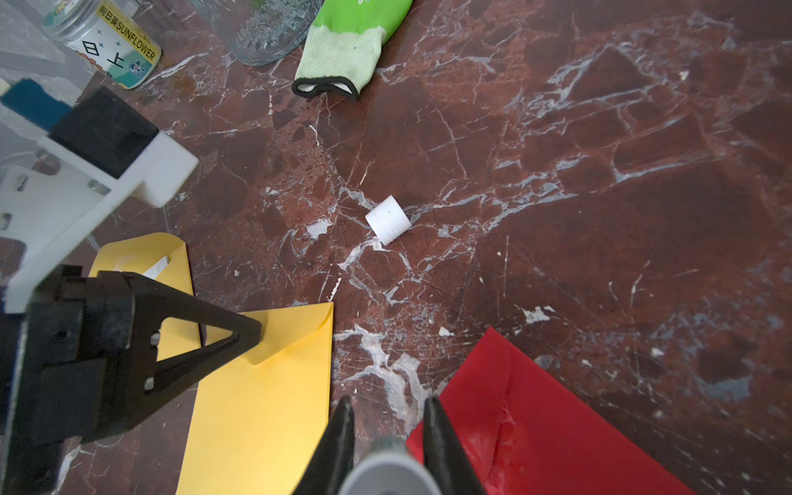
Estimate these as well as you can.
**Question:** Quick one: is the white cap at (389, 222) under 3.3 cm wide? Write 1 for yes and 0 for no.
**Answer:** 1

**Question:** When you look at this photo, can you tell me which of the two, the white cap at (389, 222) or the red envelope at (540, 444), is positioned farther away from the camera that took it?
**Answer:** The white cap.

